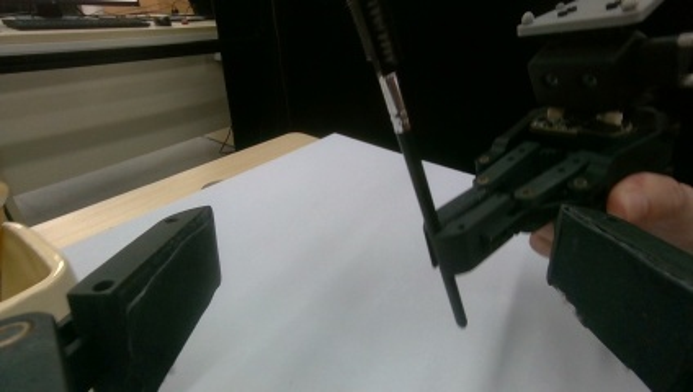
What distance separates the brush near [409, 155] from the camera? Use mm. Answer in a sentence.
From where the picture was taken, the brush near [409, 155] is about 135 mm away.

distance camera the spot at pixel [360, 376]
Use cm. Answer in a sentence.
From the lens, the spot at pixel [360, 376] is about 25.0 cm away.

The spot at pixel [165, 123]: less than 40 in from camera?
no

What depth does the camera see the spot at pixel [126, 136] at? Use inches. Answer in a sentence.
The estimated depth of the spot at pixel [126, 136] from the camera is 57.1 in.

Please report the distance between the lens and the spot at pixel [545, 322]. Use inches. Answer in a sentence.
The range from the camera to the spot at pixel [545, 322] is 11.9 in.

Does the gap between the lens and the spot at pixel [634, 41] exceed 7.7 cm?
yes

